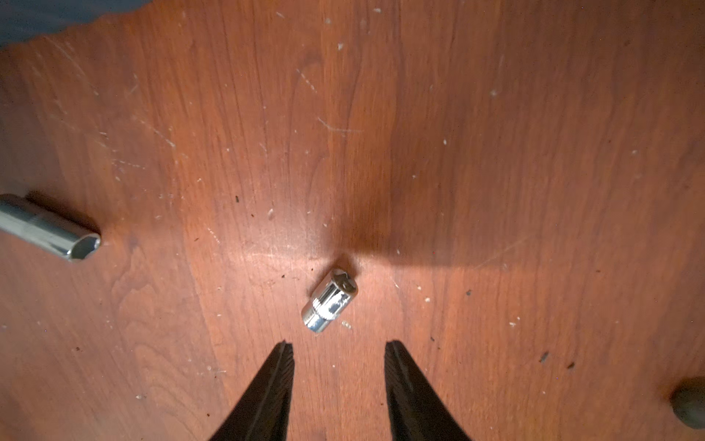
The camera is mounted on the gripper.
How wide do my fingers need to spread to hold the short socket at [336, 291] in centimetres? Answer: 1.6
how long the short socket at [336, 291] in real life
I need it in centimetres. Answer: 3.1
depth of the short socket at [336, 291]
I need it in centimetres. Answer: 11.4
